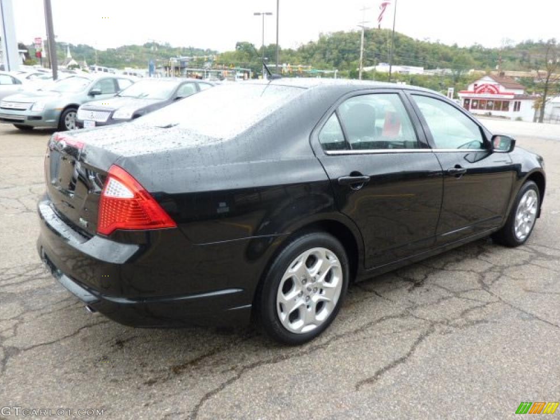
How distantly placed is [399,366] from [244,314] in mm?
900

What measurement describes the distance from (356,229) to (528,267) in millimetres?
2128

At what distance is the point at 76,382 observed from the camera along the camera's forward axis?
238 centimetres

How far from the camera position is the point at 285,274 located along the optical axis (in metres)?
2.60

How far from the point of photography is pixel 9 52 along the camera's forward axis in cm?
2409

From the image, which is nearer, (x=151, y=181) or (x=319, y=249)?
(x=151, y=181)

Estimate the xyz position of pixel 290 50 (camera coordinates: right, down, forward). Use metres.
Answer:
(0.71, -10.67, 31.83)

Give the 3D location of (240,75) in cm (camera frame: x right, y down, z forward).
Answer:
(-121, -414, 1462)

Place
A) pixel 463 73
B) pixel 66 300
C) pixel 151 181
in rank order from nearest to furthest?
pixel 151 181 → pixel 66 300 → pixel 463 73

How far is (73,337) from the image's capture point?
2.79 metres

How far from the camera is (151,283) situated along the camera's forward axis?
222 centimetres

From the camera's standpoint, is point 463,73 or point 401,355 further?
point 463,73

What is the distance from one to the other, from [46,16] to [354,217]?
17.2 m

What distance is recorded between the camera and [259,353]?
2.70m

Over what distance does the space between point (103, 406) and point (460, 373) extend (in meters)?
1.83

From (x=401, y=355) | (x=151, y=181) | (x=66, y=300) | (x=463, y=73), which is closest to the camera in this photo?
(x=151, y=181)

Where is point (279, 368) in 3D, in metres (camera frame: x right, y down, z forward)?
(0.00, 0.85, 2.57)

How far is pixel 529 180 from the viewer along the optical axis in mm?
4622

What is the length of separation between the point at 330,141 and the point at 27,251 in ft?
9.52

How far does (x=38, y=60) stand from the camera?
250ft

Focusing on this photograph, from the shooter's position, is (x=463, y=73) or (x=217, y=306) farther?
(x=463, y=73)

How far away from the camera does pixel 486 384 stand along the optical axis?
8.10 feet

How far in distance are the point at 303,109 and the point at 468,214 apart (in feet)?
6.03
